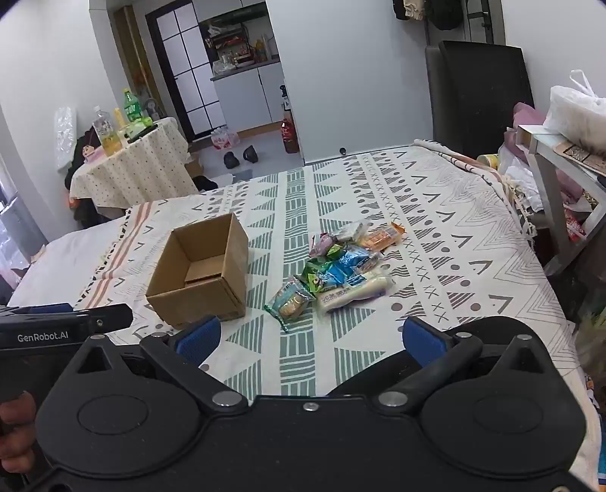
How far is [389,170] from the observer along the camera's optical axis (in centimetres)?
75.2

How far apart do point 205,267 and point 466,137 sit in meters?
0.839

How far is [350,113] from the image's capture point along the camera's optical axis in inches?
65.08

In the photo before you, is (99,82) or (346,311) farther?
(99,82)

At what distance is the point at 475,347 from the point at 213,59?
3.569 metres

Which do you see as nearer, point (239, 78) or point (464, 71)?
point (464, 71)

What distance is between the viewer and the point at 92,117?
138.5 cm

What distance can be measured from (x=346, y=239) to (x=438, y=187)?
0.298 metres

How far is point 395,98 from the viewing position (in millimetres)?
1572

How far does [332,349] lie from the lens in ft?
1.318

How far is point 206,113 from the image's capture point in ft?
10.117

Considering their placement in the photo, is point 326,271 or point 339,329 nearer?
point 339,329

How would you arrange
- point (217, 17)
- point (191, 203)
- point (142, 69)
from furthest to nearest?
point (142, 69)
point (217, 17)
point (191, 203)

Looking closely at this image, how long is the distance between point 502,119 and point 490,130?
0.072 metres

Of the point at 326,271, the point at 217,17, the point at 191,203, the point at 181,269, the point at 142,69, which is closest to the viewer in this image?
the point at 326,271

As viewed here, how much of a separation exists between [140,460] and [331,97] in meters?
1.843

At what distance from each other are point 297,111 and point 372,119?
0.487 metres

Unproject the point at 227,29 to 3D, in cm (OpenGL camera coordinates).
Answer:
(-93.3, 246.4, -235.8)

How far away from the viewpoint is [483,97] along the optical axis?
684 mm

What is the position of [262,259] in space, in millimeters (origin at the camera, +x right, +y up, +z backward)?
(-101, -22, -590)

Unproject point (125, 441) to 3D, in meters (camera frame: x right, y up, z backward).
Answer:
(-0.035, -0.036, -0.035)

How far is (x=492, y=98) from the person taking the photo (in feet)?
2.243

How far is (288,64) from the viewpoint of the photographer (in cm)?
143.5
